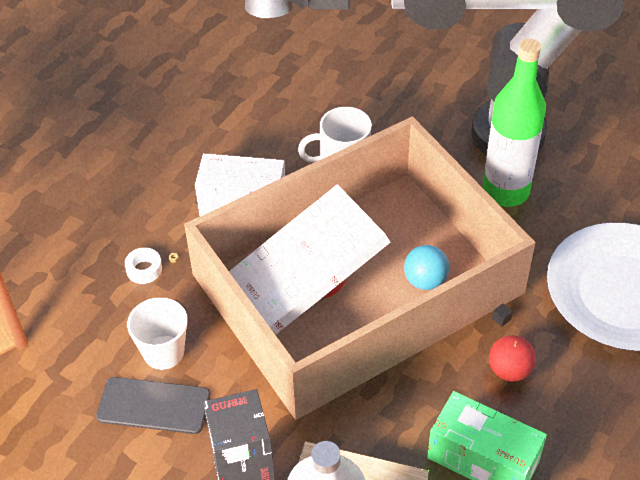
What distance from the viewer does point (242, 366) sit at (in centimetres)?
160.4

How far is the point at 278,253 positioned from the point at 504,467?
1.488 feet

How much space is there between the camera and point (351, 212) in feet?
5.327

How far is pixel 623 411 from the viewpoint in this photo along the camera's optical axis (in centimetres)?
154.8

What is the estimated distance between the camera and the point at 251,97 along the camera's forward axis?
1952 millimetres

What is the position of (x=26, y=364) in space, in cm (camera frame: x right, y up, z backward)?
(-42.0, -17.8, -161.2)

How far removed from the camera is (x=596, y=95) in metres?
1.942

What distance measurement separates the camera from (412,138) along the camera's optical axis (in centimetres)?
175.4

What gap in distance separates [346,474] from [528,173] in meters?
0.711

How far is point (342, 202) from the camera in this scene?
164.4 cm

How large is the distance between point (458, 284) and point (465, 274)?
19mm

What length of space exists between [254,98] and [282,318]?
0.527 meters

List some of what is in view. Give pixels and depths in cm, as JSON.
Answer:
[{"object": "ball", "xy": [426, 267], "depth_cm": 163.3}, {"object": "bottle", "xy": [516, 131], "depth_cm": 165.5}]

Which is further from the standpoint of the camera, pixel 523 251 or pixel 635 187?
pixel 635 187

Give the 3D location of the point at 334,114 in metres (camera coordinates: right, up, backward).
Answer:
(0.023, 0.202, -1.809)

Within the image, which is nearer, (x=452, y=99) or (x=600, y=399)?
(x=600, y=399)

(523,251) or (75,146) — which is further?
(75,146)

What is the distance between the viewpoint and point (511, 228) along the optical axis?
160.3 cm
